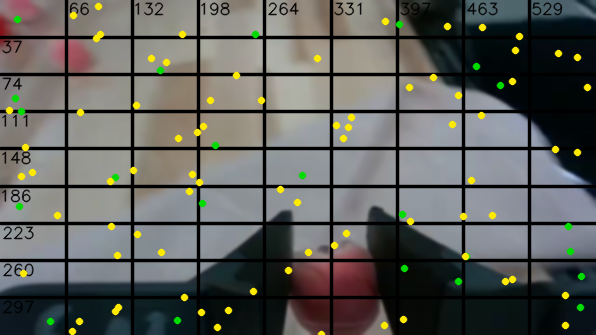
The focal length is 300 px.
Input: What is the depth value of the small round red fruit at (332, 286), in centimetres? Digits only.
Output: 9.1
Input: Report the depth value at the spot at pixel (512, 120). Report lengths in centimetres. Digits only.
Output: 20.6
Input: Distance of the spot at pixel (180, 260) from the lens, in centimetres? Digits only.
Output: 15.6
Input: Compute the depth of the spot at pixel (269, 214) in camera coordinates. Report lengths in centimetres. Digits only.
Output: 17.0
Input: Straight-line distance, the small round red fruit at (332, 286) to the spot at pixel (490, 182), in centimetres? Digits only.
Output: 13.0
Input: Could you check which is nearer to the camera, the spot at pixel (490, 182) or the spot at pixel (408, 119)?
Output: spot at pixel (490, 182)
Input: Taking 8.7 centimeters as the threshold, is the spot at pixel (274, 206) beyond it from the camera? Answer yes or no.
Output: Yes.
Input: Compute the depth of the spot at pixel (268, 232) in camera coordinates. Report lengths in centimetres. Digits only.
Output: 8.6
